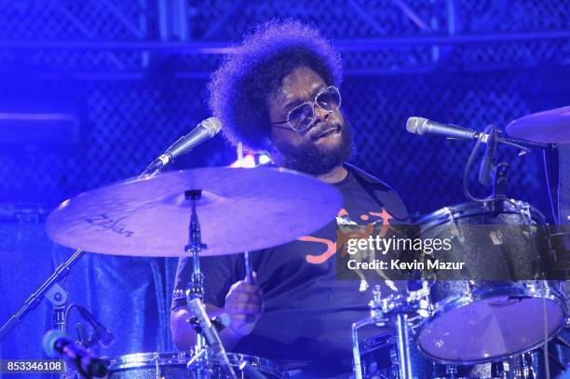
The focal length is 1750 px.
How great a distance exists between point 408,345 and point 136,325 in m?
3.30

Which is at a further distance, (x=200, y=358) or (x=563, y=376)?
(x=563, y=376)

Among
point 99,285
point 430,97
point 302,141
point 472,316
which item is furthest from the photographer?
point 430,97

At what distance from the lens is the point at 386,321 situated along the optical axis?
5.47 meters

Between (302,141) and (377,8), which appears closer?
(302,141)

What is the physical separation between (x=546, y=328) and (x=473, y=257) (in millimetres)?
334

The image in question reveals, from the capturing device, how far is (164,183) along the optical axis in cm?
471

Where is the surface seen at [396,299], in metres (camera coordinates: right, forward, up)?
(0.34, 5.39, -0.34)

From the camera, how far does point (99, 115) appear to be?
10.2 metres

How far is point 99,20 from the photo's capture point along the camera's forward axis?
10.3 m

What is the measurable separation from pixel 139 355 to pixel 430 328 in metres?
1.02

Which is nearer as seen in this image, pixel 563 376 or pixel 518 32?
pixel 563 376

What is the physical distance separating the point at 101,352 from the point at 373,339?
2.71m

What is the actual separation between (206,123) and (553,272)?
4.42ft

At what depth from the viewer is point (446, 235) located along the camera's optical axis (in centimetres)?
576

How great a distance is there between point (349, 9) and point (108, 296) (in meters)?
2.95

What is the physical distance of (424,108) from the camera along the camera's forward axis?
10.3 meters

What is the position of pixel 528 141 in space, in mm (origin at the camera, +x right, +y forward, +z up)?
(924, 6645, 184)

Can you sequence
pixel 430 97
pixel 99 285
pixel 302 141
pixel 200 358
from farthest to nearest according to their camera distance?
pixel 430 97, pixel 99 285, pixel 302 141, pixel 200 358

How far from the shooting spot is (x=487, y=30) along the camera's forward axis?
34.0 feet

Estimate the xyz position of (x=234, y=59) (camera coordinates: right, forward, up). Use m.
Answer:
(-0.24, 8.44, 0.63)

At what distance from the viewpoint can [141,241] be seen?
5344 mm

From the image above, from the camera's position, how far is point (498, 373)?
20.1 feet
